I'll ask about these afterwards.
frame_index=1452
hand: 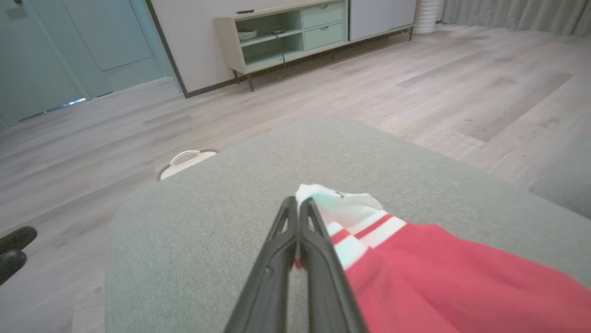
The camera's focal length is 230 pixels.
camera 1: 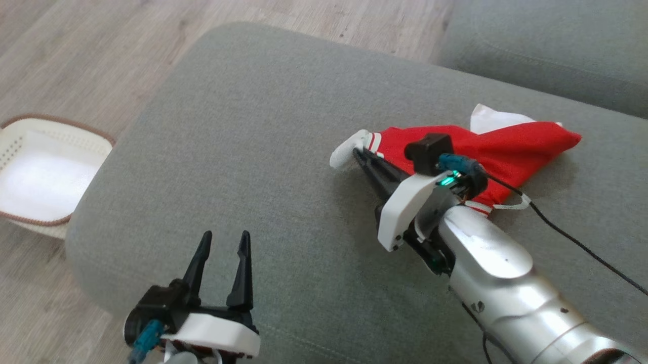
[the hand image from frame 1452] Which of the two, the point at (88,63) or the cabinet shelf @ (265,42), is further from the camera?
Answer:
The point at (88,63).
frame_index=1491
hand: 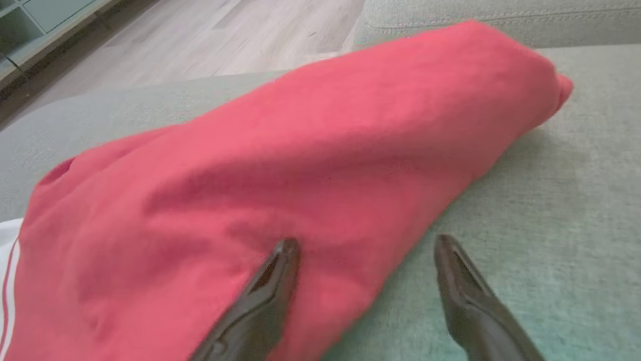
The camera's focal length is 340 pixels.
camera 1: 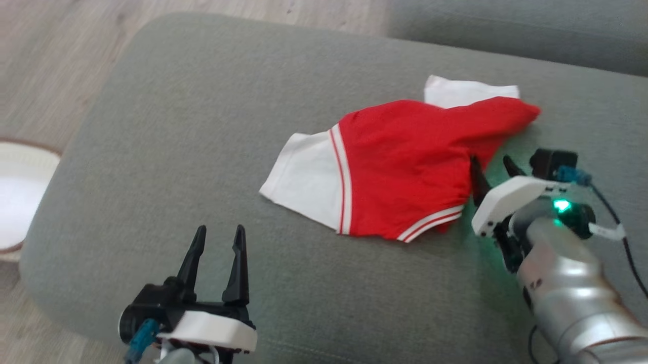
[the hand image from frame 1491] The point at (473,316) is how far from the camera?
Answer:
Approximately 0.07 metres.
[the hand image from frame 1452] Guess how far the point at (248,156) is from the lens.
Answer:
Approximately 0.41 metres.
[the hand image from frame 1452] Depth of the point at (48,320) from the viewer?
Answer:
Approximately 0.62 metres.
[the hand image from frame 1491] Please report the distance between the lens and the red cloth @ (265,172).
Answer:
Approximately 0.10 metres.
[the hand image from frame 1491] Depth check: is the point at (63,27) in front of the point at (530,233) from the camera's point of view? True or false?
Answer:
False.
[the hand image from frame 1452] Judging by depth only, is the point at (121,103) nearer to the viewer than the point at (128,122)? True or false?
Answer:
False.
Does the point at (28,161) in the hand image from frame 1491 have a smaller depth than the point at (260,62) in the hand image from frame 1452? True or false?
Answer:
True.
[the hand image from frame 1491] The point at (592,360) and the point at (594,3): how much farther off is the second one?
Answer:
Approximately 0.22 metres.
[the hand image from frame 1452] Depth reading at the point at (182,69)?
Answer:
Approximately 1.78 metres.
